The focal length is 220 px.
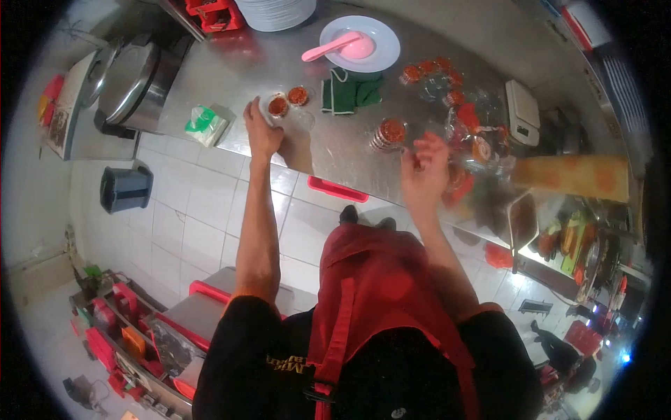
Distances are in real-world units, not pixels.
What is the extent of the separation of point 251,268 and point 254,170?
18.8cm

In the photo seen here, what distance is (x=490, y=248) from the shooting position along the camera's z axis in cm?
114.9

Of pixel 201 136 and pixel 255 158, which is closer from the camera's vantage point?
pixel 255 158

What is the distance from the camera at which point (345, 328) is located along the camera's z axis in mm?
254

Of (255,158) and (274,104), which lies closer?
(255,158)

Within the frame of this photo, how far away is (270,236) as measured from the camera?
1.259 ft

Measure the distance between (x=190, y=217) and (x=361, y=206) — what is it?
1333 millimetres

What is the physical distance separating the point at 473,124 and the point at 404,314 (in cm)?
56.5

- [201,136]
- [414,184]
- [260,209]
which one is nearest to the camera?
[414,184]

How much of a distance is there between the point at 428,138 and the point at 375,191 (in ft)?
0.783

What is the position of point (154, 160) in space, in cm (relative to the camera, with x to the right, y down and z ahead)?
(-150.9, -43.5, 134.4)

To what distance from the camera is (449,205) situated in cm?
55.6

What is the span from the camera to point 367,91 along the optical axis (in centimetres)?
49.6

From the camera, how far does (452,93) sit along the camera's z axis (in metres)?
0.484

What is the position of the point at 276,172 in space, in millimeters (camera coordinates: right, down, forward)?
(-384, -271, 1462)

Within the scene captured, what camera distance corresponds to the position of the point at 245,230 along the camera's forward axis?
1.219ft

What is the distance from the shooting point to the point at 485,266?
163.8cm

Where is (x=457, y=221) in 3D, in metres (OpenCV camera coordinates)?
(0.377, 0.030, 0.564)

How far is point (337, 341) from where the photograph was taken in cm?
23.4

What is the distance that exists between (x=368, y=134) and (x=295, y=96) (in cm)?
21.4

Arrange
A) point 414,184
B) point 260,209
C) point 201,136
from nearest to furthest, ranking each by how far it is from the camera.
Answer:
point 414,184, point 260,209, point 201,136

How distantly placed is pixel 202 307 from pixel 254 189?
0.830m

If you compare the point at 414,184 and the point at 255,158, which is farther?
the point at 255,158
